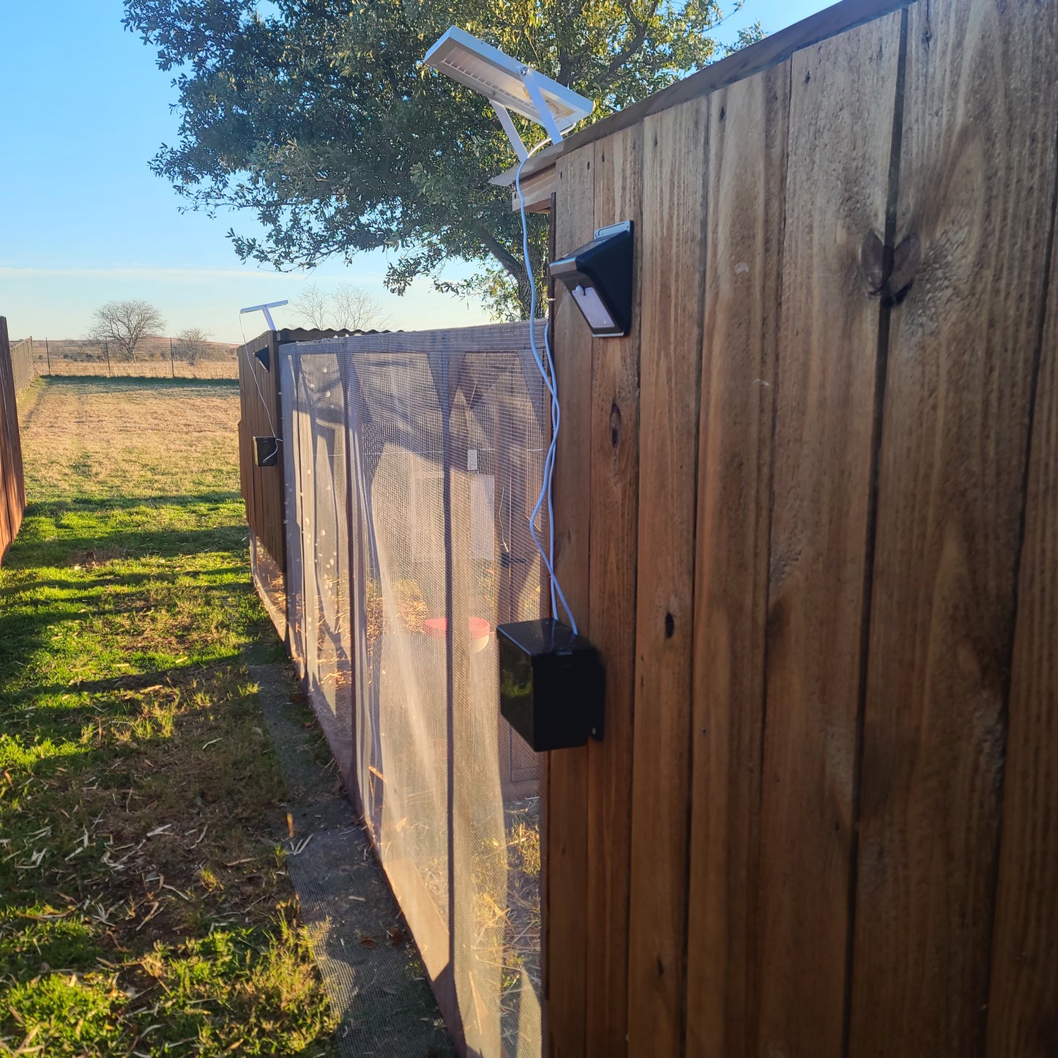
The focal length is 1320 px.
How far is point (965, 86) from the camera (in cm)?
109.2
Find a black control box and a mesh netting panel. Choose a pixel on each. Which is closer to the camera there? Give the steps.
Black control box: pixel (550, 684), depth ≈ 153.2 cm
Mesh netting panel: pixel (323, 553), depth ≈ 360.2 cm
Depths: 153.2 < 360.2
Closer: black control box
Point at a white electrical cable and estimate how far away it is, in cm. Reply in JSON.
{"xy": [556, 411], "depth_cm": 161.8}
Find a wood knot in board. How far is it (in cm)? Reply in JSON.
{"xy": [889, 266], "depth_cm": 114.6}
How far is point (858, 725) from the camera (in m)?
1.177
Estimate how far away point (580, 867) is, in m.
1.601
